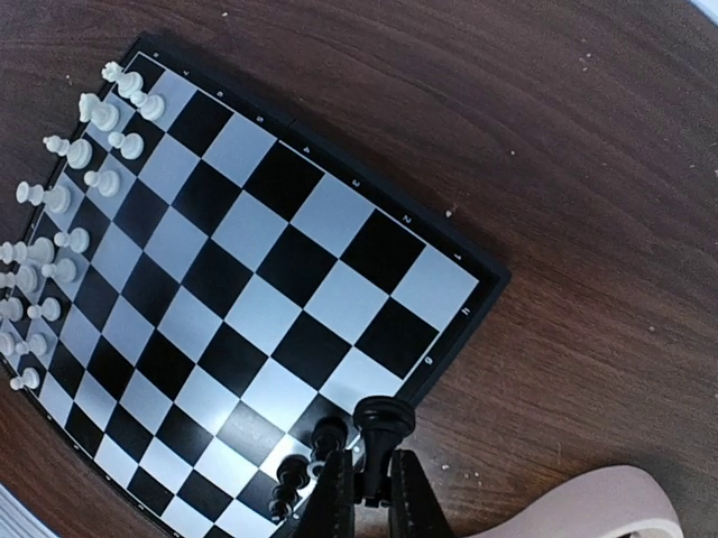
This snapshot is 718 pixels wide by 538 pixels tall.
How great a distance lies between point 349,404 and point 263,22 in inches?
9.39

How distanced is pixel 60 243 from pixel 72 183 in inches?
1.90

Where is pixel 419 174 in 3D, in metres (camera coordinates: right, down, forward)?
(0.030, -0.051, 0.205)

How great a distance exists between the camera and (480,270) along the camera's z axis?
189 mm

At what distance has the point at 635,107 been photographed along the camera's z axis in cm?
19.9

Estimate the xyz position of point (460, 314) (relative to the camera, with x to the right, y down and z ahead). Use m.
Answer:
(0.049, 0.024, 0.189)

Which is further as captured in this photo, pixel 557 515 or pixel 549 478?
pixel 549 478

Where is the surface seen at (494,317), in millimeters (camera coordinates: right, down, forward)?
(73, 29, 204)

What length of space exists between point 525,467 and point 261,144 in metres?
0.25

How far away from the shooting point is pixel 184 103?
0.19 m

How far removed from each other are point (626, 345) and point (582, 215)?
9.0 cm

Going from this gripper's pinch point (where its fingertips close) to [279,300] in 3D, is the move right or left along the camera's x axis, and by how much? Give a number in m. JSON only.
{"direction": "left", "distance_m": 0.045}

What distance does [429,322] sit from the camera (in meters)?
0.19

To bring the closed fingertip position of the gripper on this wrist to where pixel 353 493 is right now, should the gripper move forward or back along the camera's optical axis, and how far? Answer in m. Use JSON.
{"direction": "back", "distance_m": 0.020}

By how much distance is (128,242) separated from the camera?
0.640ft

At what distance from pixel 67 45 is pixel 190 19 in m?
0.13

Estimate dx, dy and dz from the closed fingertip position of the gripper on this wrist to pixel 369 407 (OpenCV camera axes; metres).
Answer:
(0.000, -0.016, 0.007)

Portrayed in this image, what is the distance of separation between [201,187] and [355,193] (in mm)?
85

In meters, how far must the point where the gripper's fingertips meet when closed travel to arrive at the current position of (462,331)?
0.11

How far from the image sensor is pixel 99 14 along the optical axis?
0.696ft

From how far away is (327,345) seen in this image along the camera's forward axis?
191 mm

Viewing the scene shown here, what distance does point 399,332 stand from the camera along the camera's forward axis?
19.0 centimetres

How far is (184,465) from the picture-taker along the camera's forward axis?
0.20 metres
